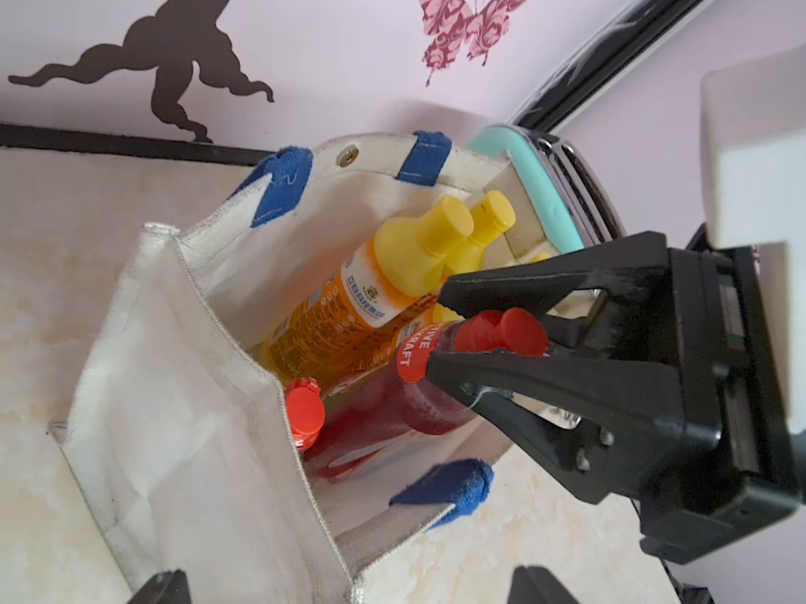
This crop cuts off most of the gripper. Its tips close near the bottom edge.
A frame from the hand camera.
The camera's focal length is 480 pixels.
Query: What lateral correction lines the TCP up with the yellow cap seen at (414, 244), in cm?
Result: Right: 4.5 centimetres.
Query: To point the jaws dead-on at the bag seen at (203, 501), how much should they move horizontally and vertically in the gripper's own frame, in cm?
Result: Left: 6.8 centimetres, down: 8.6 centimetres.
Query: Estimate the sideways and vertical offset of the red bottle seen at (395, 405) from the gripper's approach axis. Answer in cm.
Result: Right: 2.3 centimetres, down: 4.5 centimetres.
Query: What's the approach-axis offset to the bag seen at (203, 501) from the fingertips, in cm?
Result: 10.9 centimetres.
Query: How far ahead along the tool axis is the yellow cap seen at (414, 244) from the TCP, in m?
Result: 0.241 metres.
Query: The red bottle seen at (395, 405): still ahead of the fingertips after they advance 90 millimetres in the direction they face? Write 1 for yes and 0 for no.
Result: 1
